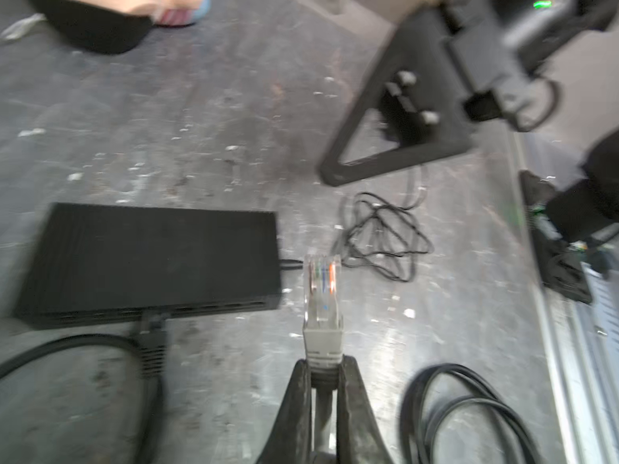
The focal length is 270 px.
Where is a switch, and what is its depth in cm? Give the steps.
Pixel: (151, 260)
Opposite edges: (156, 207), (156, 312)
Apparent size = 312 − 207 = 105 px
Physical size ≈ 6.7 cm
Depth = focal length × physical size ÷ apparent size = 270 × 6.7 ÷ 105 = 17.2 cm
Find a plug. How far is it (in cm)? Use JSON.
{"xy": [321, 288], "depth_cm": 8.8}
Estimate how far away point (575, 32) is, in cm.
14.9
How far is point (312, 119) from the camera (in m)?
0.337
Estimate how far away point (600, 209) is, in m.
0.310
